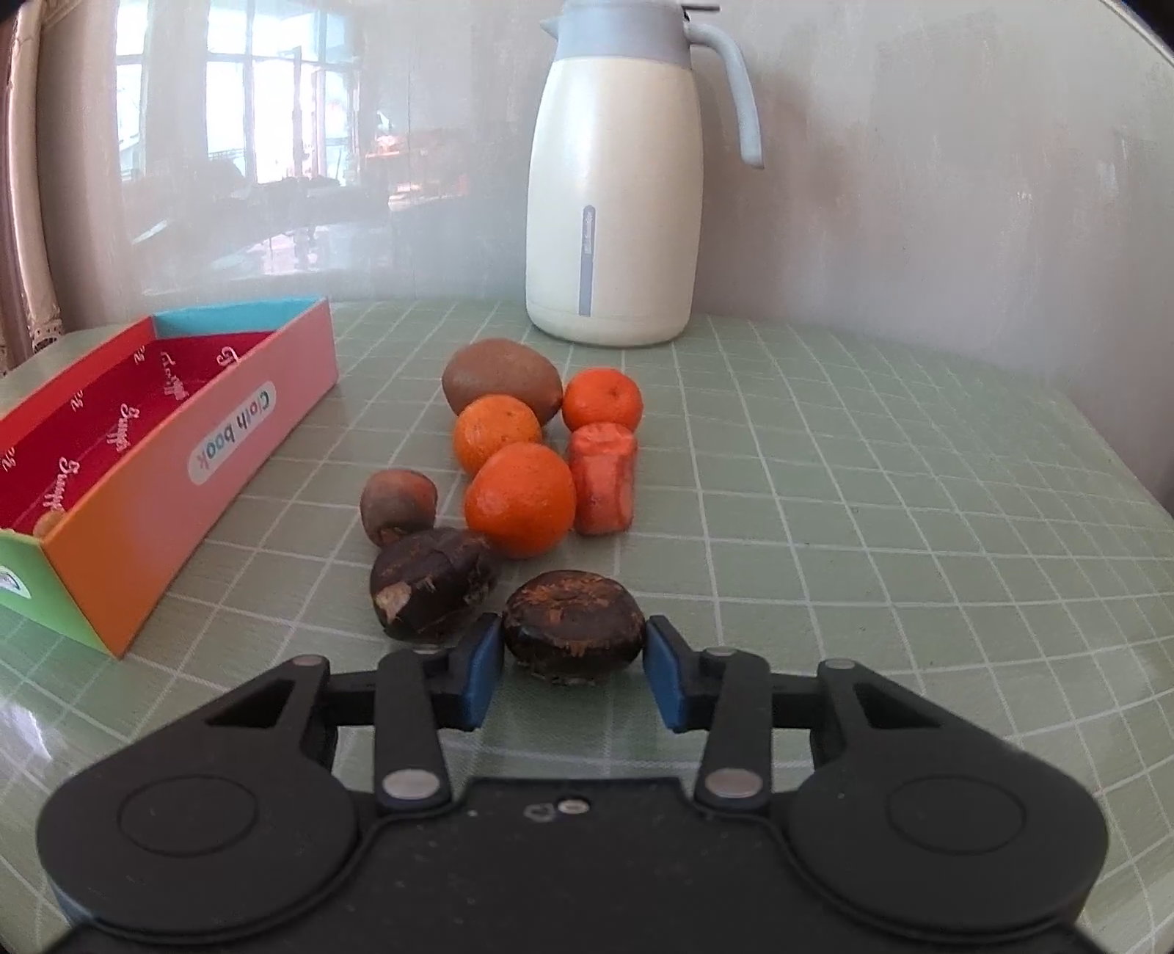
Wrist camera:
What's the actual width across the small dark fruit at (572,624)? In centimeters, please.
3.4 cm
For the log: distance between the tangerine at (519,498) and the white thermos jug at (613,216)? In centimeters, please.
23.5 cm
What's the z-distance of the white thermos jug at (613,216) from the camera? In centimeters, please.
32.1 cm
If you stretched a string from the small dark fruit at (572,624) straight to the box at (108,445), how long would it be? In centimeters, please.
33.1 cm
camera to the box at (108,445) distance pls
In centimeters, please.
25.5 cm
